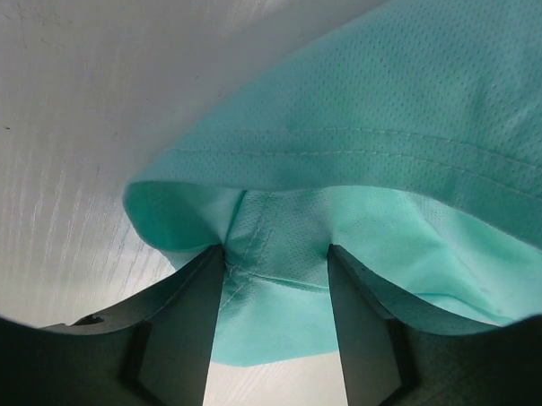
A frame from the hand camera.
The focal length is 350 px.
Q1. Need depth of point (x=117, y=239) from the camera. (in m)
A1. 0.133

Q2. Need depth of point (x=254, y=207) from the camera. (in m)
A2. 0.128

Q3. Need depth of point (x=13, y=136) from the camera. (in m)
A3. 0.101

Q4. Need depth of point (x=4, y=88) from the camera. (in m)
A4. 0.094

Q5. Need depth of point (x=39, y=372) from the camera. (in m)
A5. 0.041

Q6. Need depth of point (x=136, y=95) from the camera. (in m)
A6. 0.103

